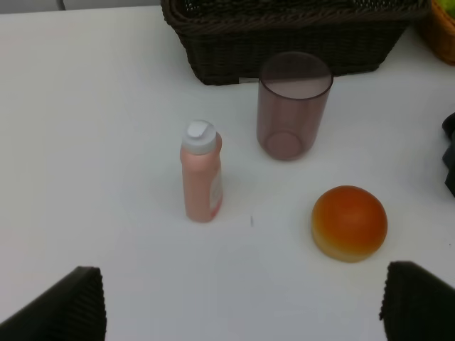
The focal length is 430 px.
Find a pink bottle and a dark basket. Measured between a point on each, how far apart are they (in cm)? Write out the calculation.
Pink bottle: at (201, 142), depth: about 33.1 cm
Dark basket: at (228, 37), depth: about 46.3 cm
Difference across the image: about 12.4 cm
Depth difference = 46.3 - 33.1 = 13.2 cm
Distance = sqrt(difference across the image^2 + depth difference^2) = sqrt(12.4^2 + 13.2^2) = 18.1 cm
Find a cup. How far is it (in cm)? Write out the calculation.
Position in the image: (296, 81)
Opposite edges: (272, 156), (303, 53)
Size in the image = sqrt((303 - 272)^2 + (156 - 53)^2) = 108 px
Real size: about 11.1 cm
Distance = focal length * real size / size in the image = 430 * 11.1 / 108 = 44.2 cm
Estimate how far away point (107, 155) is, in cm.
46.3
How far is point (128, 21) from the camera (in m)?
0.602
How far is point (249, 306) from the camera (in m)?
0.370
